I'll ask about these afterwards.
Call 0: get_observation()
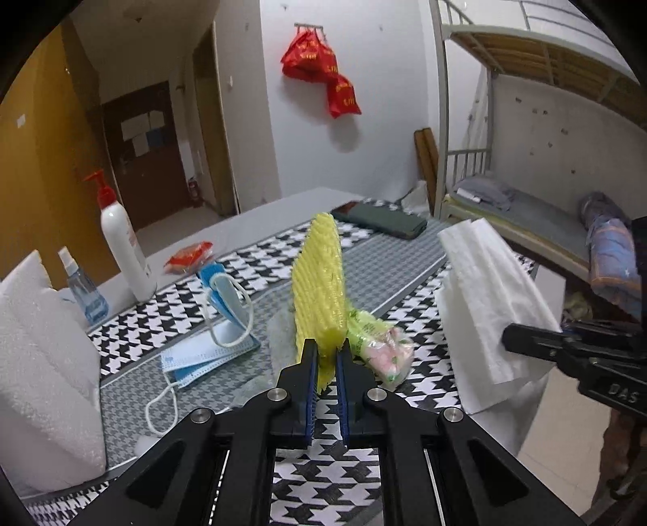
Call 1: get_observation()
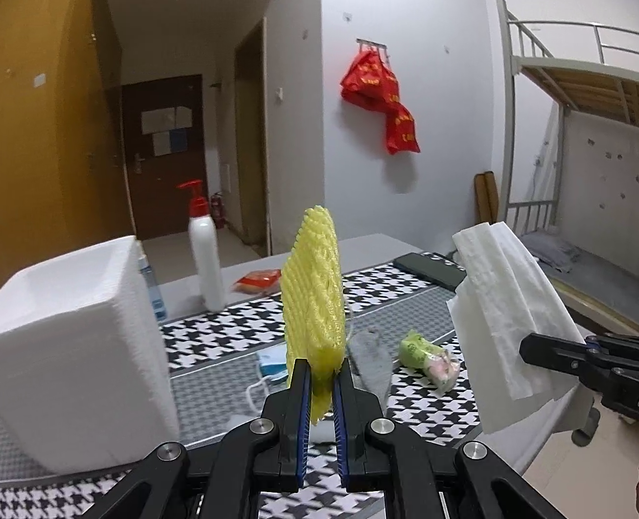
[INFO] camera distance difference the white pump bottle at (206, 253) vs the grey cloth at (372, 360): 9.8 cm.
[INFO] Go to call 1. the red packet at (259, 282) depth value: 49.3 cm.
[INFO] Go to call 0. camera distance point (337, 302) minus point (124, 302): -18.7 cm.
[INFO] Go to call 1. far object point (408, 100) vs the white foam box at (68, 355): Point (408, 100).
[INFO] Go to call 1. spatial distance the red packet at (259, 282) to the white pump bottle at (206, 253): 11.4 cm.
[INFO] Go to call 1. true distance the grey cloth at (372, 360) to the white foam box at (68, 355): 28.9 cm.
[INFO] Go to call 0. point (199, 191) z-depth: 313.5 cm.
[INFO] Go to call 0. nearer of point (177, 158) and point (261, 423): Point (261, 423).
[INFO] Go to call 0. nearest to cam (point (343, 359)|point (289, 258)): Point (343, 359).
